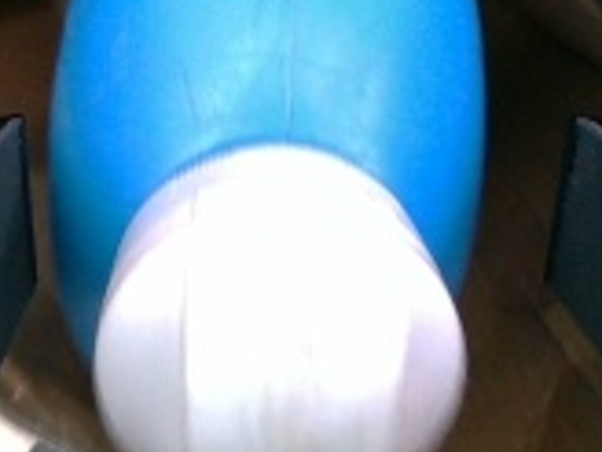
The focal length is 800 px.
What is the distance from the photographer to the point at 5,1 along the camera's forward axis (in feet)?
0.701

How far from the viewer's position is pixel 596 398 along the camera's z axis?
0.135 metres

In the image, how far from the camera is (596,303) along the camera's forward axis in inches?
3.98

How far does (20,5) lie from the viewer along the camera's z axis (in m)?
0.219

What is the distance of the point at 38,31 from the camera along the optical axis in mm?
216
